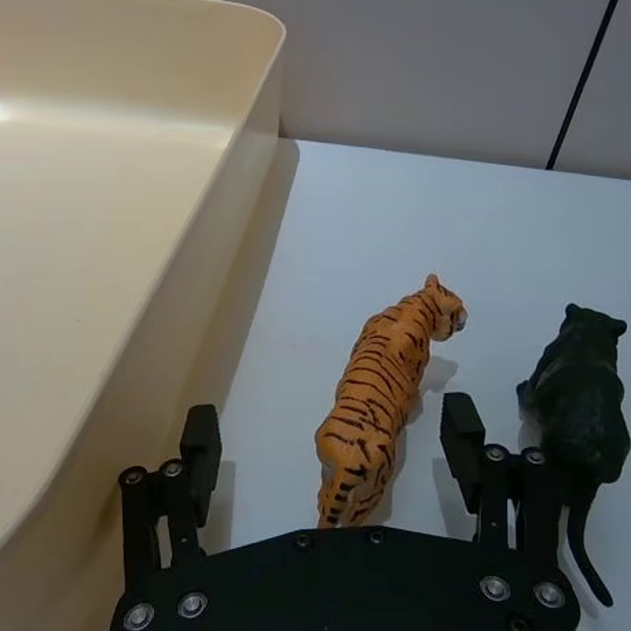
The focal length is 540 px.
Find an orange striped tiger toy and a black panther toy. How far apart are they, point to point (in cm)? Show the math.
Orange striped tiger toy: pixel (382, 391), depth ~ 17.0 cm
Black panther toy: pixel (579, 393), depth ~ 16.5 cm
Offset across the image ~ 6.0 cm
Depth offset = 17.0 - 16.5 = 0.5 cm
Total distance = sqrt(offset across the image**2 + depth offset**2) = sqrt(6.0**2 + 0.5**2) = 6.0 cm
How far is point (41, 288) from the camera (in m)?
0.27
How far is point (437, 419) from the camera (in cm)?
21.9
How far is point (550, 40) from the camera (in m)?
0.31
